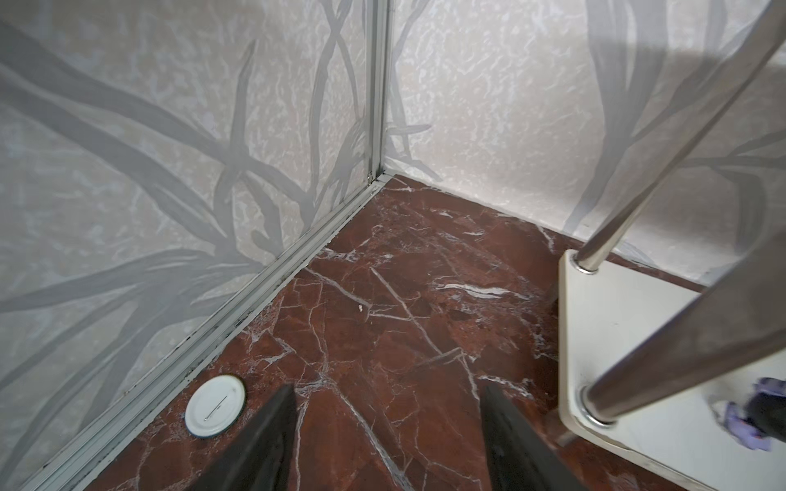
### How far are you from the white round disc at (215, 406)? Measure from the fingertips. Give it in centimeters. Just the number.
23

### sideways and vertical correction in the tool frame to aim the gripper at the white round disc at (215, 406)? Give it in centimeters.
left: 16, down: 14

